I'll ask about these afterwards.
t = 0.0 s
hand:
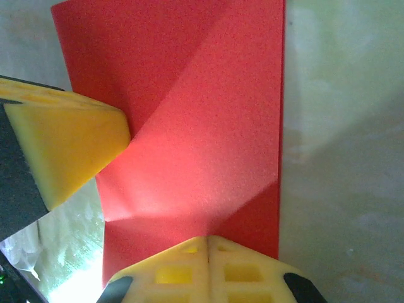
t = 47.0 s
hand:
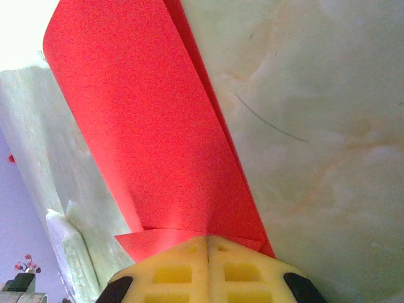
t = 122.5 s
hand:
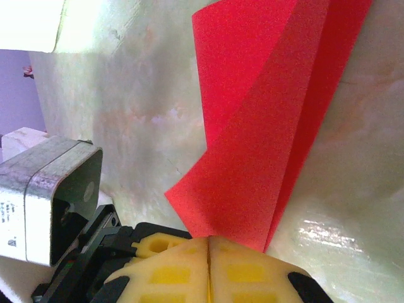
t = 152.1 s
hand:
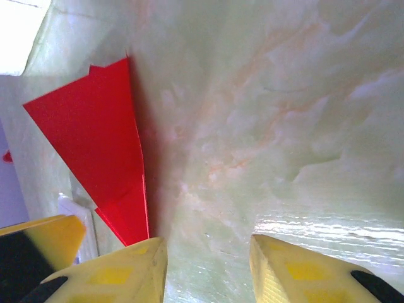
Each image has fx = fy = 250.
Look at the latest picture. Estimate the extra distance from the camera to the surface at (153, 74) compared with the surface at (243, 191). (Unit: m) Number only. 0.034
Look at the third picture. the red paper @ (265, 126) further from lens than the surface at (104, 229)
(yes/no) no
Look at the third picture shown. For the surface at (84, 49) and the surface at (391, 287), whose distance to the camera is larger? surface at (84, 49)
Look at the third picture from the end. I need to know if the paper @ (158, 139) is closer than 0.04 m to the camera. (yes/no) no
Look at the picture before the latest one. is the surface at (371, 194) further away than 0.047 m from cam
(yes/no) yes
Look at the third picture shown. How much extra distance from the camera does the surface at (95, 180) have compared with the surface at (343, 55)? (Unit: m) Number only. 0.045
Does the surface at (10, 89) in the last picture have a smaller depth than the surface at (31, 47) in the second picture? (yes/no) no
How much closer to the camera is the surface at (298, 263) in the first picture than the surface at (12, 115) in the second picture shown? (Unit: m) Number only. 0.275
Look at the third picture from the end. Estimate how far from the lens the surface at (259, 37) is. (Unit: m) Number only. 0.055
